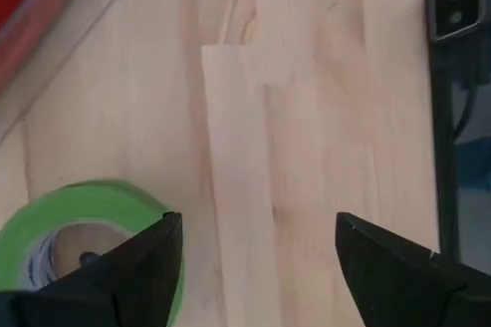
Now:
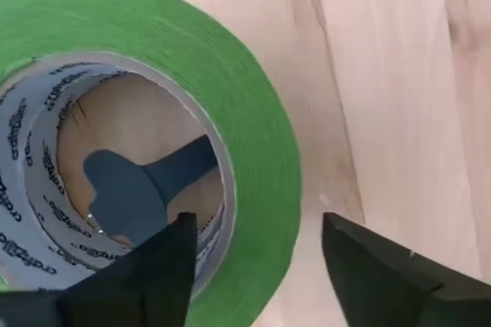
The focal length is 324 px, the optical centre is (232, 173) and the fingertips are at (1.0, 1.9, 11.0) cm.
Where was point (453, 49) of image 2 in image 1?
[274, 221]
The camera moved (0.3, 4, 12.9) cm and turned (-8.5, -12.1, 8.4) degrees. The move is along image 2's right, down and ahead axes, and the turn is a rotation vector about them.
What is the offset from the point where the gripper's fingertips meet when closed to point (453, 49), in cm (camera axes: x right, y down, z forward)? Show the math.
In image 1: (274, 221)
Lens distortion: small
Corrected for the turn = (274, 221) rotated by (8.5, 12.1, -8.4) degrees = (349, 162)
Shift in y = 162 - 49 = 113 px
Pixels from centre = 162 - 173 = -11 px
Depth = (focal length × move down - pixels from centre × move ahead) / shift = (324 × 4 - (-11) × 12.9) / 113 = (1296 - (-141.9)) / 113 = 1437.9 / 113 = 12.7 cm
Right of the camera = (x - centre x) × depth / focal length = (453 - 232) × 12.7 / 324 = 8.7 cm
Down from the camera = (y - centre y) × depth / focal length = (49 - 173) × 12.7 / 324 = -4.9 cm
From the fingertips = (right, down, depth) - fingertips = (8.7, -4.9, 12.7) - (1.0, 1.9, 11.0) = (7.7, -6.8, 1.7) cm
Would the fingertips close on that exact spot? no
